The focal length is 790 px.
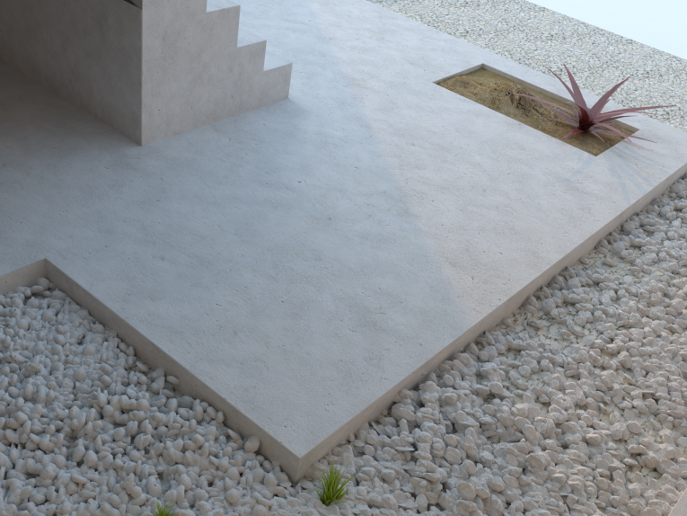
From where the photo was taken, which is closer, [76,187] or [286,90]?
[76,187]

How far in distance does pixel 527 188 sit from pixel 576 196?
0.74ft

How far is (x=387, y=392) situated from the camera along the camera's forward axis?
2430 millimetres

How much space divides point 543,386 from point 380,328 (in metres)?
0.61

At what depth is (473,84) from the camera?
4.61 m

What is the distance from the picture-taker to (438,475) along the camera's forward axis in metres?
2.23

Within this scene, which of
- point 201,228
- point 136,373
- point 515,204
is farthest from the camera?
point 515,204

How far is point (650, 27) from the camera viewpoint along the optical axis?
8.90m

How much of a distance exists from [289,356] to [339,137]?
159 centimetres

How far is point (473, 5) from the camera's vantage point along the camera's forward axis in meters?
6.27

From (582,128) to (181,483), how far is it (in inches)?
124

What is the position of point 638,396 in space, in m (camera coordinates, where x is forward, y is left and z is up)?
(2.74, -1.01, -0.48)

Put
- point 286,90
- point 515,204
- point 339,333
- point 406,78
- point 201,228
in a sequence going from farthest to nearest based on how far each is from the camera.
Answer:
point 406,78, point 286,90, point 515,204, point 201,228, point 339,333

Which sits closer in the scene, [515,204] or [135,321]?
[135,321]

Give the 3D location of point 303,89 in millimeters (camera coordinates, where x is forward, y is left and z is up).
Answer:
(4207, 208, 869)

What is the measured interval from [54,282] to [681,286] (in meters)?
2.52

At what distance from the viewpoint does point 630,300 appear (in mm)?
3224

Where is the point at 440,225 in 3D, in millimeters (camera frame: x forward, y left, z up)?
(3300, -396, 131)

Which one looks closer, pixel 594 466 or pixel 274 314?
pixel 594 466

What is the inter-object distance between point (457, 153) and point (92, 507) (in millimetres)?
2512

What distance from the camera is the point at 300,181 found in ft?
11.2

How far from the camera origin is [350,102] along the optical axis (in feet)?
13.7

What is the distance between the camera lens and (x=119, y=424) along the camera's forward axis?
2.28 m
